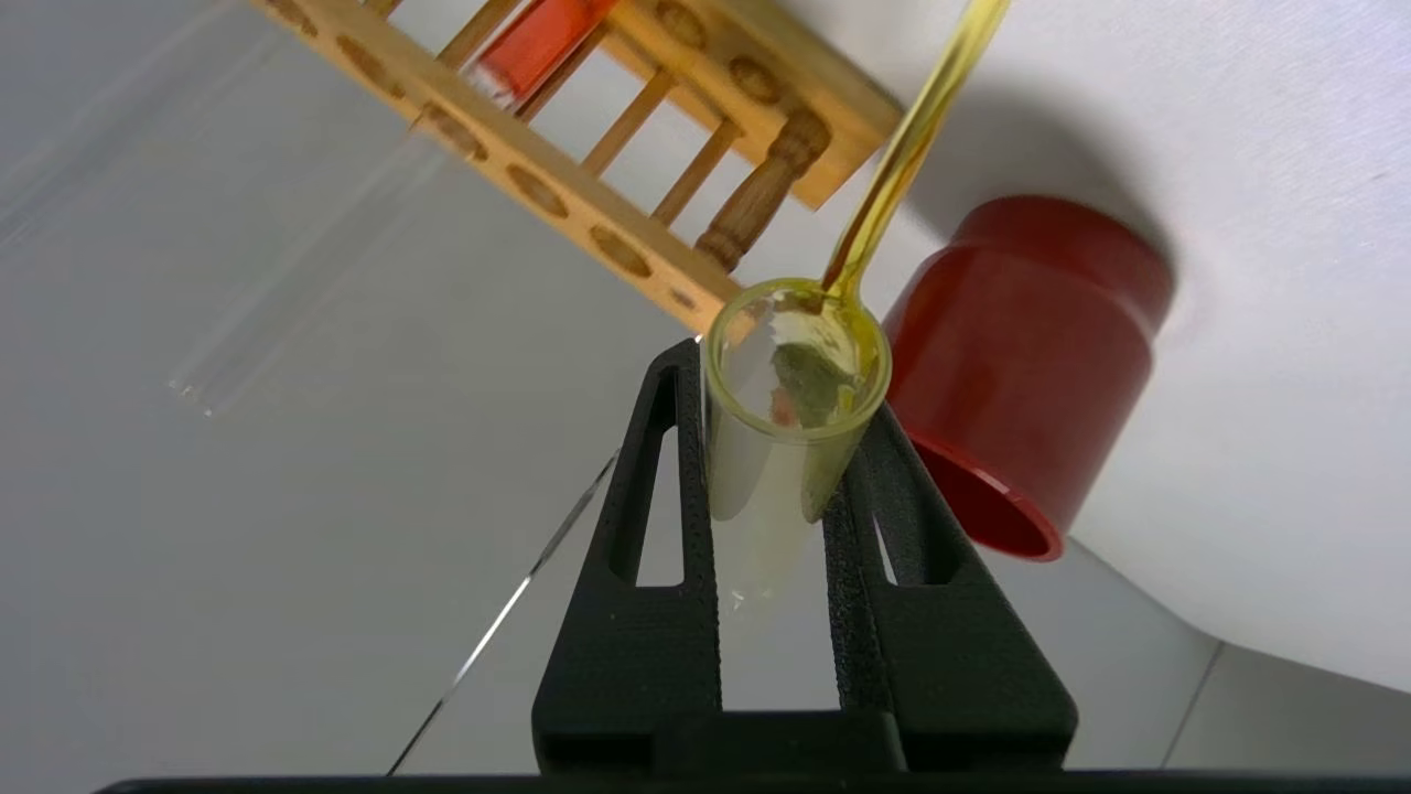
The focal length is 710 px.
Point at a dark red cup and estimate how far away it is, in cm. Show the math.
Location: (1026, 315)
Opposite edges: (894, 305), (1125, 419)
Size in the image = √((1125 - 894)² + (419 - 305)²) = 258 px
Real size ≈ 7.3 cm
Depth = focal length × real size / size in the image = 710 × 7.3 / 258 = 20.1 cm
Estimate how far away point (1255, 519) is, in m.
0.31
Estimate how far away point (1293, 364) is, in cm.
21.6
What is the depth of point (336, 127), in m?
0.40
